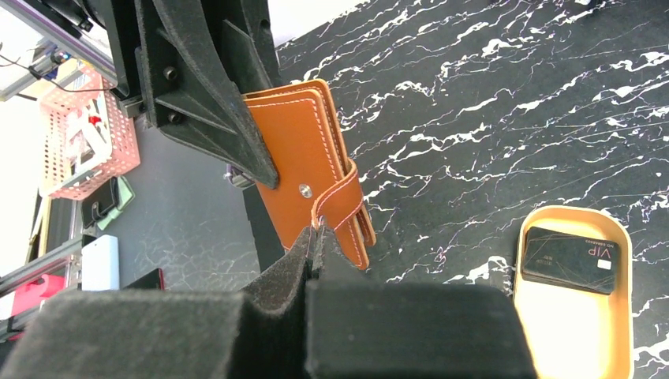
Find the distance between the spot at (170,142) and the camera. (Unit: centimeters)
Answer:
76.6 centimeters from the camera.
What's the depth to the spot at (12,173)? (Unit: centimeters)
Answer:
Depth: 199.7 centimeters.
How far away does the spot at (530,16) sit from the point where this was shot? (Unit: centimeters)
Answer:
Estimated at 53.9 centimeters.
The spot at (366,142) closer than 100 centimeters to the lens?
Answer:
Yes.
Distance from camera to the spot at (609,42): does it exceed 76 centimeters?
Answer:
No.
